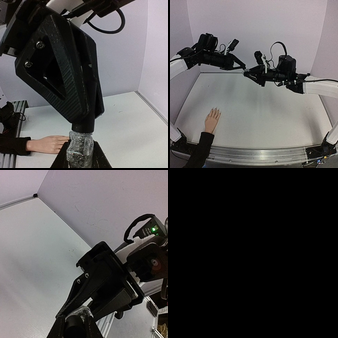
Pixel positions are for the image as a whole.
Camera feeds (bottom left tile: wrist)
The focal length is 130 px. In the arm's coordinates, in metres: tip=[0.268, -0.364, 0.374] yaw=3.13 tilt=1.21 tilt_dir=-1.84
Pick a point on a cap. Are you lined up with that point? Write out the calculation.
Cap: pixel (73, 331)
Spot straight below the gripper: (76, 320)
Gap right in the picture: about -0.013 m
Gap up in the picture: about -0.011 m
Picture right, in the arm's axes = (cos(yaw), sin(yaw)) = (cos(3.13), sin(3.13)) = (-1.000, 0.012)
Picture up, in the arm's axes = (-sin(yaw), cos(yaw)) = (-0.012, -1.000)
Move = gap right * picture right + gap up * picture up = -0.013 * (-1.000, 0.012) + (-0.011) * (-0.012, -1.000) = (0.013, 0.011) m
New position = tip + move = (0.268, -0.364) + (0.013, 0.011) = (0.281, -0.353) m
Distance to move = sqrt(0.013^2 + 0.011^2) = 0.017 m
Lined up (within 0.02 m)? 0.017 < 0.02, so yes
